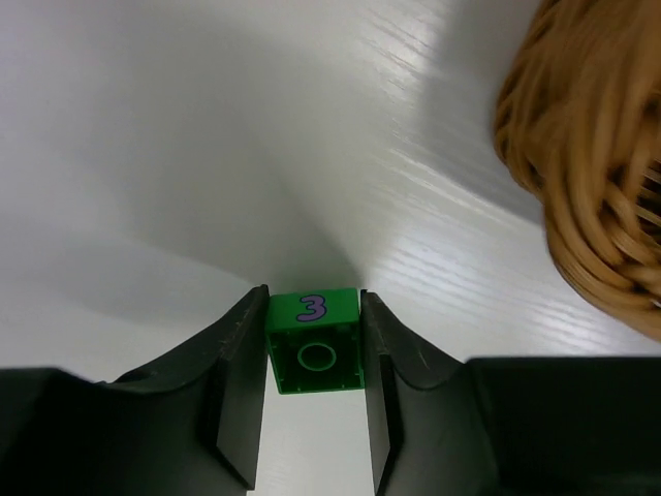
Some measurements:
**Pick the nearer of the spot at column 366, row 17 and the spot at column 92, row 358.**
The spot at column 366, row 17.

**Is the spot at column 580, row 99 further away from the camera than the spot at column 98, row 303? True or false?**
False.

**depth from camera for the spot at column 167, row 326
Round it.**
16 cm.

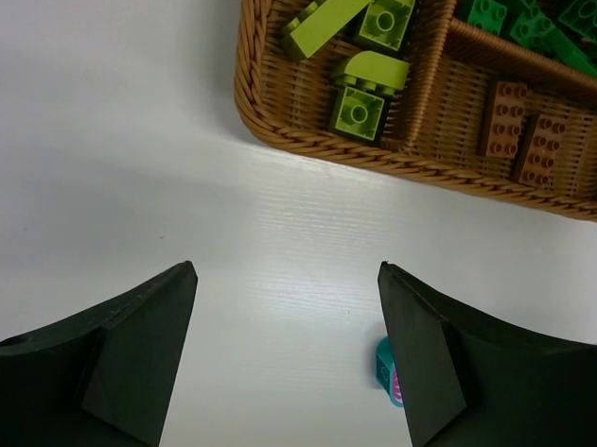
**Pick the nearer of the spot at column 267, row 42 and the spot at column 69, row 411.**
The spot at column 69, row 411.

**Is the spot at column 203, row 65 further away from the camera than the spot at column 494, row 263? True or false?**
False.

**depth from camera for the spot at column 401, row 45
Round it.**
28 cm.

